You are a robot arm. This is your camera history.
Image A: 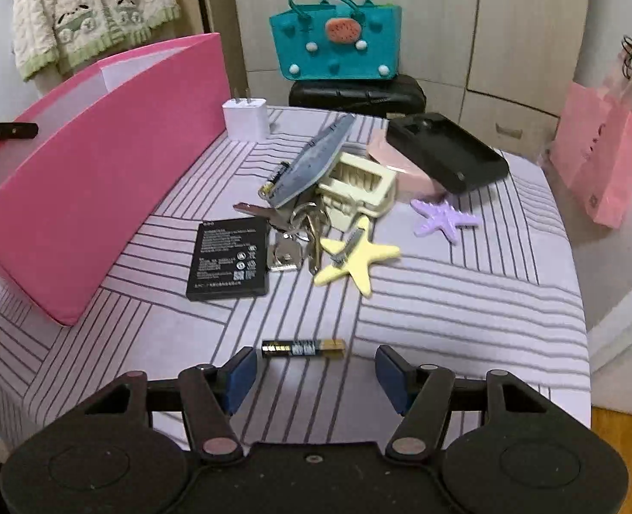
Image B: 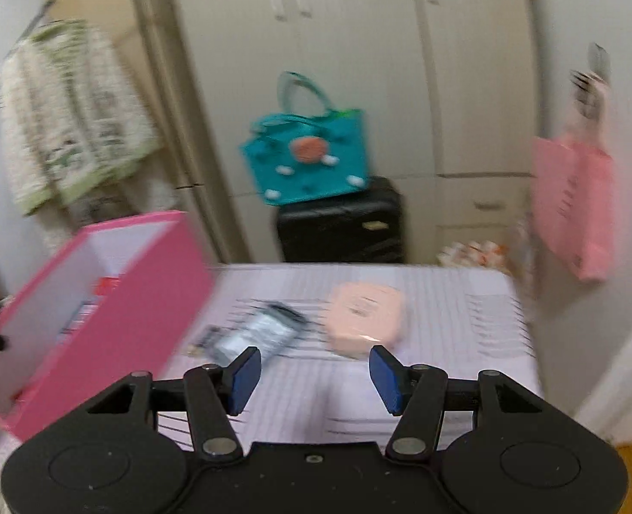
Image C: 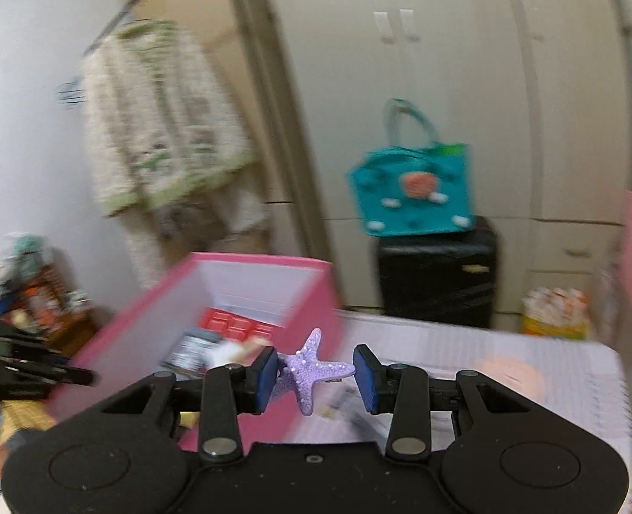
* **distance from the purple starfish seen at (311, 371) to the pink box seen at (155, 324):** 13 in
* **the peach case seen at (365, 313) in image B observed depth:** 11 in
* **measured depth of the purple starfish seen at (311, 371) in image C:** 5 in
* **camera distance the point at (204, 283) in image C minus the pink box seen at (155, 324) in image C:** 3 in
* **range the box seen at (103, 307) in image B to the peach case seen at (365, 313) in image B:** 9 in
